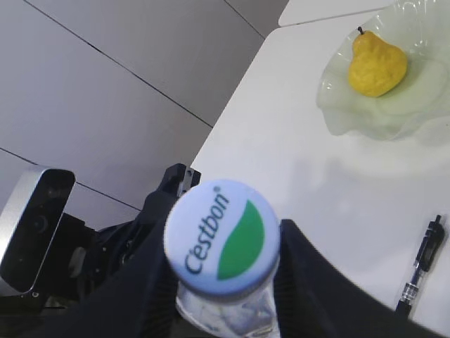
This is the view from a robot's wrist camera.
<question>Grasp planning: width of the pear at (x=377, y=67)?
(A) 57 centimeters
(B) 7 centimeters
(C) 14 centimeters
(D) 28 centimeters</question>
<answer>(B) 7 centimeters</answer>
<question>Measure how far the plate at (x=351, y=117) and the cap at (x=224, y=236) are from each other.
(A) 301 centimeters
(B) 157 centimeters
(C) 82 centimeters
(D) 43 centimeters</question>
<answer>(D) 43 centimeters</answer>
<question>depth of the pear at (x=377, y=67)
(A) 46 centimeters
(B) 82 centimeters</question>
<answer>(A) 46 centimeters</answer>
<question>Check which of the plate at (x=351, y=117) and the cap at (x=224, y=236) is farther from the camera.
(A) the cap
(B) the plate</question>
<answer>(B) the plate</answer>
